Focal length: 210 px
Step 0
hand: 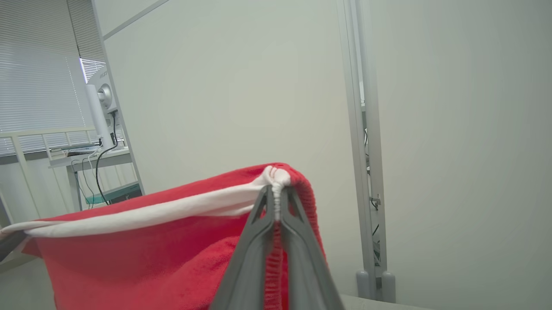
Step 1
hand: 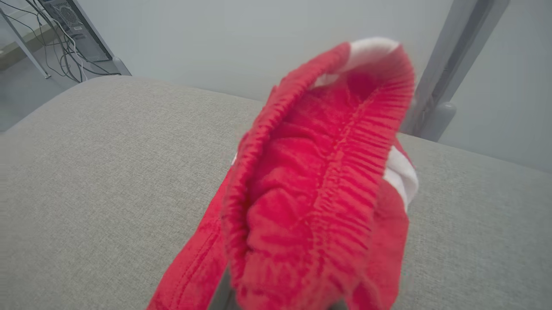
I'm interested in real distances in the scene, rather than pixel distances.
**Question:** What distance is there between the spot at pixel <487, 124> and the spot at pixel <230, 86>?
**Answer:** around 59.7cm

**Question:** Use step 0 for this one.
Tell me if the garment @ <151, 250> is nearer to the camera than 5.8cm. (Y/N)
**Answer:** N

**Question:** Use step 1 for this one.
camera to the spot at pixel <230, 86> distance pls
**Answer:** around 61.0cm

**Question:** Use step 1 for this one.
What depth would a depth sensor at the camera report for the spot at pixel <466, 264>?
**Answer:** around 15.8cm

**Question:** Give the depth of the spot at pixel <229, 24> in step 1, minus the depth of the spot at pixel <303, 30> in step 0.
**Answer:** -11.9cm

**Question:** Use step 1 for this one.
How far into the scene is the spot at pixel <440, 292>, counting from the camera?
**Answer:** around 14.6cm

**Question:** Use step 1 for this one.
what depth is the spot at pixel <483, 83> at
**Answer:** around 35.6cm

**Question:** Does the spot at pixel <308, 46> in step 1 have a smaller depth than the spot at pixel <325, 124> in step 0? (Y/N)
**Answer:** Y

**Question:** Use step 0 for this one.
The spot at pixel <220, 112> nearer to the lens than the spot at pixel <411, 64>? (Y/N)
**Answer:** N

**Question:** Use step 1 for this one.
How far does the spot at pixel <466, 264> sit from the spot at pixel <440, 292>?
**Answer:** around 3.4cm

